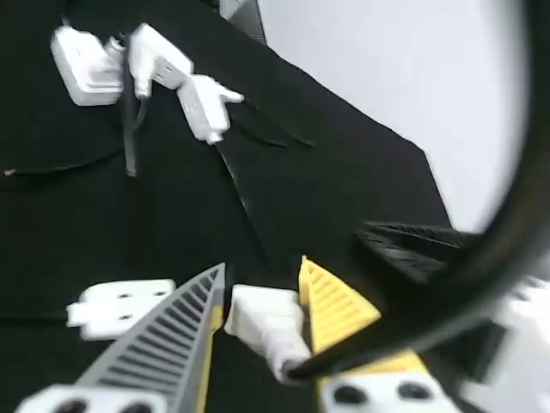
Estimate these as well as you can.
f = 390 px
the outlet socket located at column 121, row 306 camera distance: 0.231 m
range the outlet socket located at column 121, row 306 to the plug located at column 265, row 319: 0.160 m
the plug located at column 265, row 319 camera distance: 0.099 m
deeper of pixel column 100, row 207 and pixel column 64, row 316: pixel column 100, row 207
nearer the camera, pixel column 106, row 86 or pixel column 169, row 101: pixel column 106, row 86
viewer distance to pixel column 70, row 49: 0.264 m
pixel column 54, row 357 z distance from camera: 0.200 m
